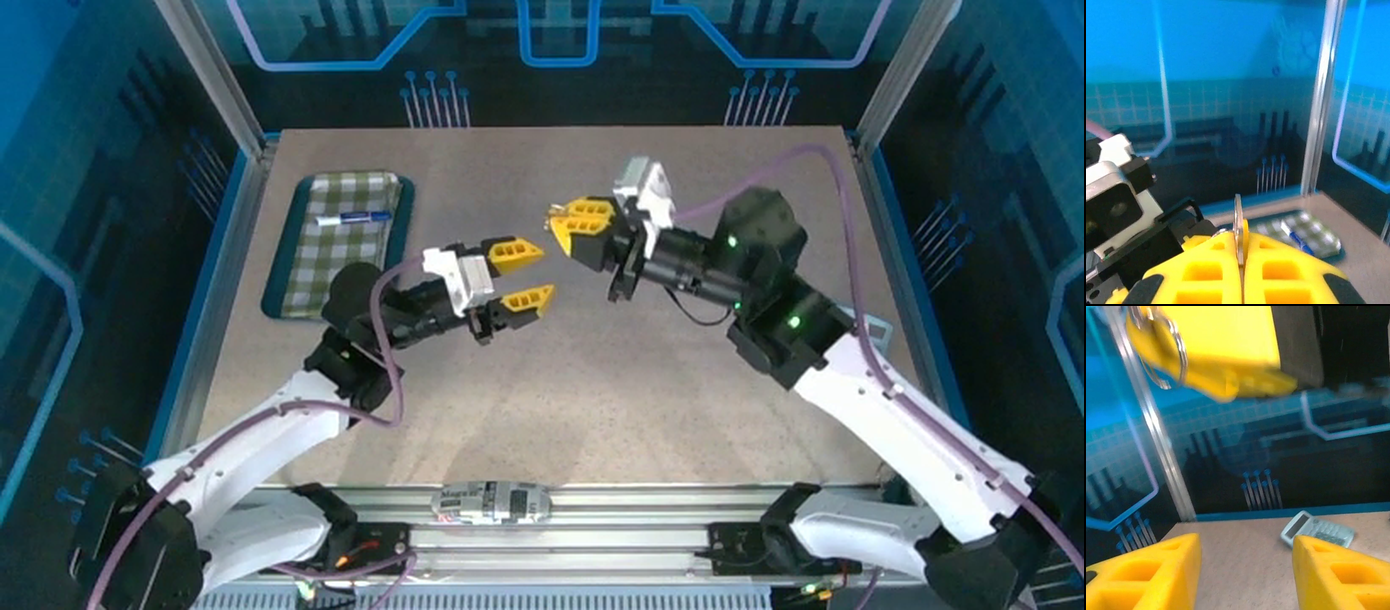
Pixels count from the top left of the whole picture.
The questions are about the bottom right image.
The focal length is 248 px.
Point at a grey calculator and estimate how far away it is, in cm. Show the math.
Position in the image: (1316, 530)
Edge pixels: (1286, 525), (1347, 547)
Span in pixels = √((1347 − 1286)² + (547 − 525)²) = 65 px
Real span ≈ 14.9 cm
Depth = focal length × real span ÷ span in pixels = 248 × 14.9 ÷ 65 = 56.8 cm
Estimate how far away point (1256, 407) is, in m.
0.717
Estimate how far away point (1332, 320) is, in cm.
11.3
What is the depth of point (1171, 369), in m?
0.081
